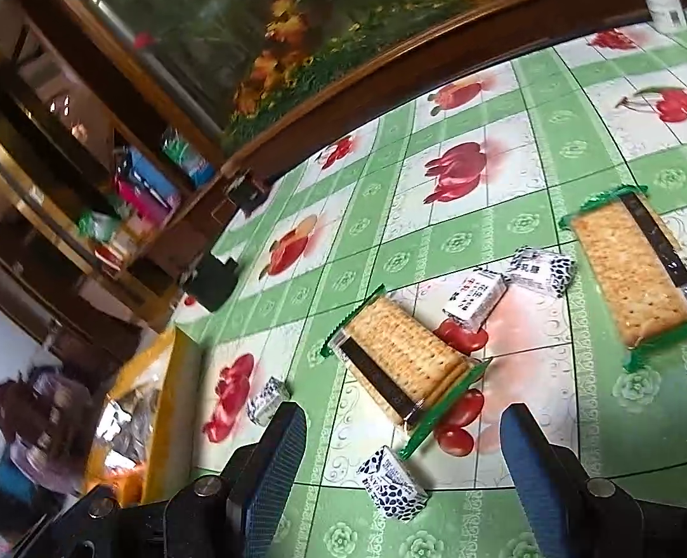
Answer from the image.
Which one is more distant from the lens: pixel column 272, row 151 or pixel column 674, row 204? Format: JSON
Answer:
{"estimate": "pixel column 272, row 151"}
What's the camera depth reading for the cracker pack at pixel column 405, row 368, in mm? Format: JSON
Answer:
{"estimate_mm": 193}
How much more depth does pixel column 107, row 364 have than pixel column 191, row 91, in mm? Format: JSON
Answer:
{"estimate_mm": 2140}
What's the distance from my viewpoint to pixel column 531, row 244, in mm? Format: JSON
Answer:
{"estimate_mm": 216}
Quick one: depth of pixel column 242, row 414, in mm? Format: JSON
Answer:
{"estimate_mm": 297}
I'd like the distance from the camera to pixel column 155, row 185. In mm, please. Format: JSON
Answer:
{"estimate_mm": 1612}
